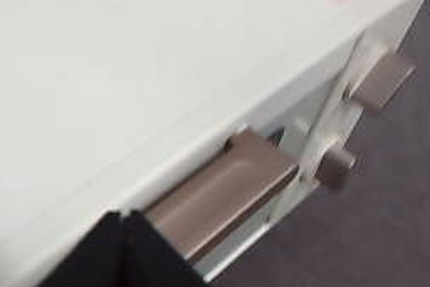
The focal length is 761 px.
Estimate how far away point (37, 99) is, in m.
0.291
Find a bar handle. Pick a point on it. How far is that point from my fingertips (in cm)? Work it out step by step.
Where the fingertips would meet: pixel (128, 266), depth ≈ 12.3 cm
Bar handle: pixel (220, 203), depth ≈ 28.6 cm
Forward = object depth − fingertip depth = 28.6 − 12.3 = 16.3 cm
Right of the fingertips ≈ 3.6 cm
Down from the fingertips ≈ 1.6 cm
Total distance = √(forward² + right² + down²) = √(16.3² + 3.6² + 1.6²) = 16.8 cm
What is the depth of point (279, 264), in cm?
49.5
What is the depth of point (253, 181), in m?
0.295
